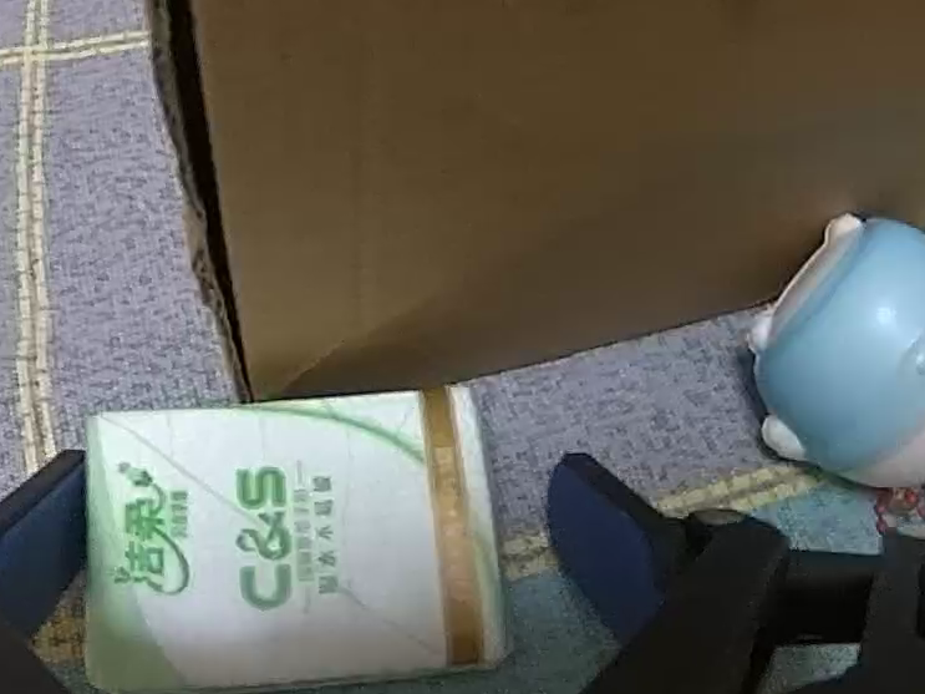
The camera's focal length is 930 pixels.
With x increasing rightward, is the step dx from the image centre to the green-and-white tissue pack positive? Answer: No.
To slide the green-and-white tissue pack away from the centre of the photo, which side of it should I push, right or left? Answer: Right.
